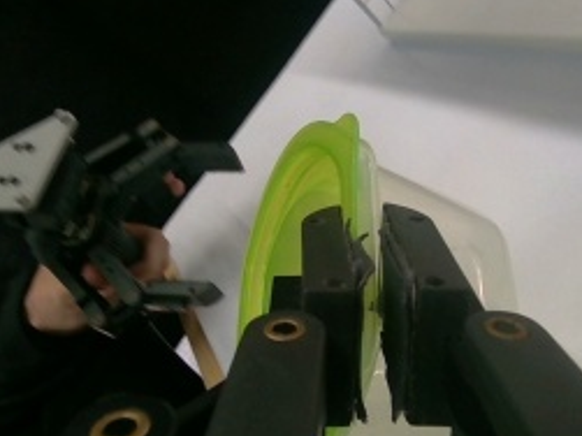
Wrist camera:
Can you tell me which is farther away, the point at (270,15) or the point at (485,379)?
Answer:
The point at (270,15)
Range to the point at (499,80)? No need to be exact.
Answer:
Roughly 278 mm
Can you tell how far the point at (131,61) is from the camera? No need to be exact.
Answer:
Roughly 1143 mm
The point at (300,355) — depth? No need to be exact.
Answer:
Roughly 66 mm
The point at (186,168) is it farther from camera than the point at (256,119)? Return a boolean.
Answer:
False
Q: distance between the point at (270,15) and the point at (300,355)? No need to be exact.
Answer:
Roughly 1245 mm
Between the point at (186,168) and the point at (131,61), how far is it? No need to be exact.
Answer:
Roughly 908 mm
